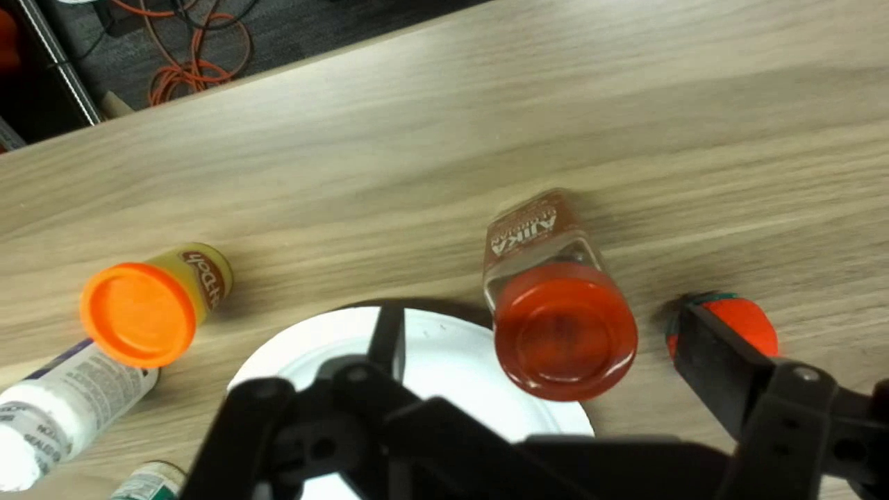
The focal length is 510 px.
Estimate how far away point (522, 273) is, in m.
0.170
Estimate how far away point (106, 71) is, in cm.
133.2
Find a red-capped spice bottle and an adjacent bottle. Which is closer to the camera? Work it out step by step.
Red-capped spice bottle: pixel (563, 317), depth ≈ 15.2 cm
Adjacent bottle: pixel (69, 400), depth ≈ 24.7 cm
Compare the depths: 15.2 < 24.7
Answer: red-capped spice bottle
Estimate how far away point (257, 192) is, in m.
0.263
